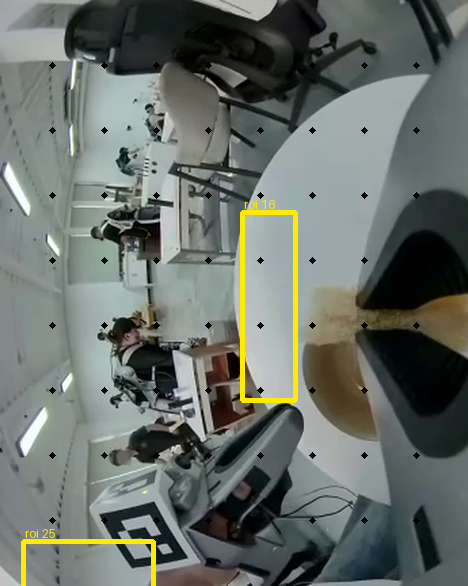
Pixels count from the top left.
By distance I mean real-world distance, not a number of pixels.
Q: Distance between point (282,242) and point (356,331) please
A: 0.211 meters
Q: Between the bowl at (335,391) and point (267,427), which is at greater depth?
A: The bowl at (335,391)
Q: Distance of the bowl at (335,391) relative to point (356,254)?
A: 0.147 meters
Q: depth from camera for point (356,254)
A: 0.194 meters
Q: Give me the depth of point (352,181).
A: 0.188 meters
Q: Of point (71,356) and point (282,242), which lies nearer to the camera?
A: Point (282,242)
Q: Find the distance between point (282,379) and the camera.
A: 0.301 meters
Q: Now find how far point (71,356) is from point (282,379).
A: 6.074 meters
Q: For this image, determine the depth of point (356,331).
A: 0.095 meters
